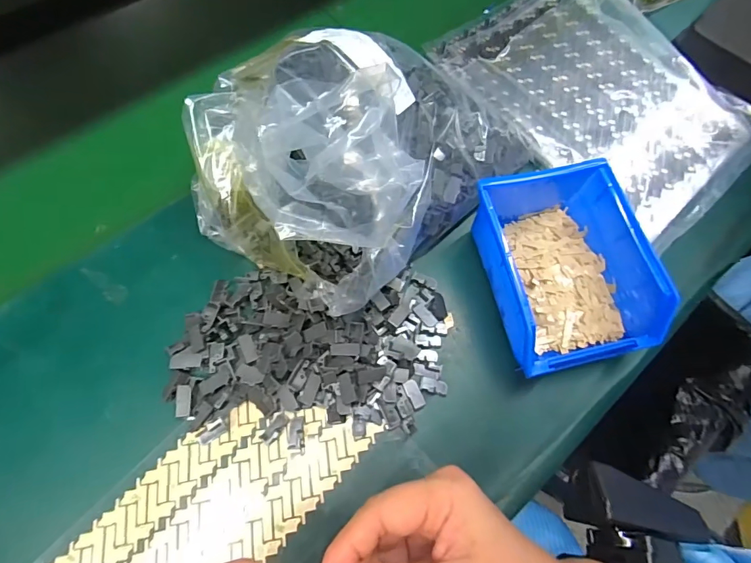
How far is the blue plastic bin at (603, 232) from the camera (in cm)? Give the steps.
Edges: (540, 170), (606, 359)
True size ~ 15.4 cm
Size in pixels = sqrt((606 - 540)**2 + (359 - 170)**2) = 200 px
Focal length ~ 430 px
Distance from the camera = focal length * true size / size in pixels = 430 * 15.4 / 200 = 33.1 cm
